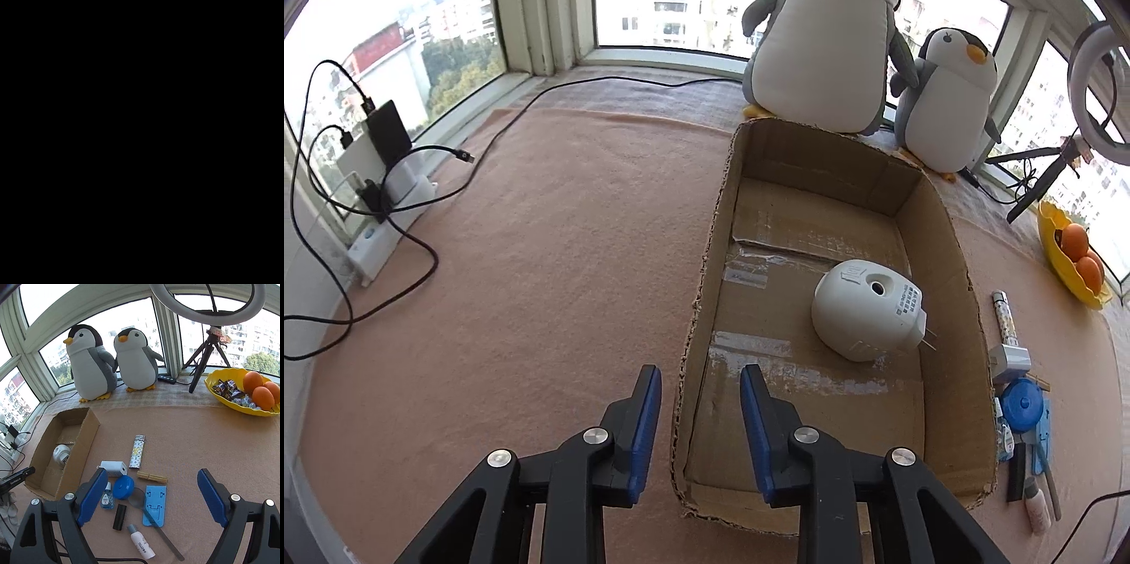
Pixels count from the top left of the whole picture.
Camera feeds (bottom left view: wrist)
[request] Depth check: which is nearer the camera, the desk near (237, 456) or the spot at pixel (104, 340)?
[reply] the desk near (237, 456)
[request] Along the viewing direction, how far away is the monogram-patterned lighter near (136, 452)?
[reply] approximately 27.8 centimeters
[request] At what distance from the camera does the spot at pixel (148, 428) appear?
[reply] approximately 32.5 centimeters
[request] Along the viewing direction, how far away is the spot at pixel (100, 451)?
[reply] approximately 31.8 centimeters
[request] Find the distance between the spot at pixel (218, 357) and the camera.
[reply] approximately 38.9 centimeters
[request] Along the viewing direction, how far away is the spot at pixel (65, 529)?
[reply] approximately 4.2 centimeters
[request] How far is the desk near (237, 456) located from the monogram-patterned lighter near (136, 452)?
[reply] approximately 21.6 centimeters
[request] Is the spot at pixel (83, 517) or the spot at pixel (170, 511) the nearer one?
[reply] the spot at pixel (83, 517)
